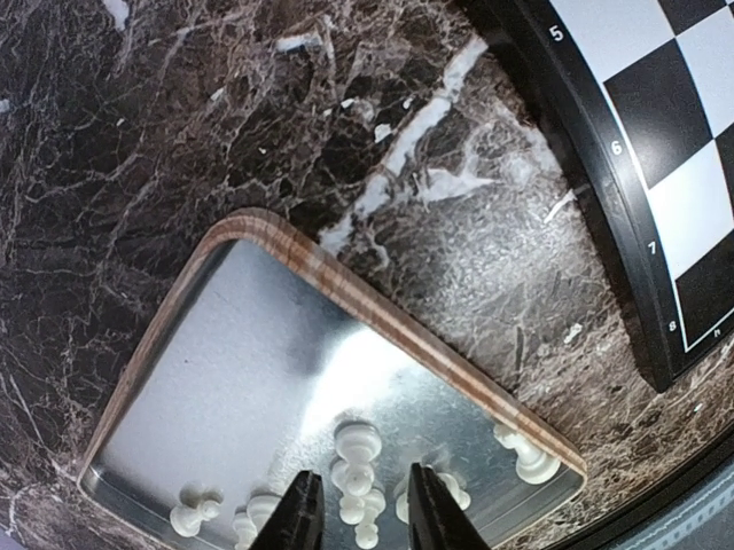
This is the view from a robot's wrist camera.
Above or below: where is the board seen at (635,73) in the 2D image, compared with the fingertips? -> above
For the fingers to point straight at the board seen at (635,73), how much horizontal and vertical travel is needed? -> right: 2.7 in and up: 4.1 in
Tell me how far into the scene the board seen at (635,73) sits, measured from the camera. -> around 2.9 in
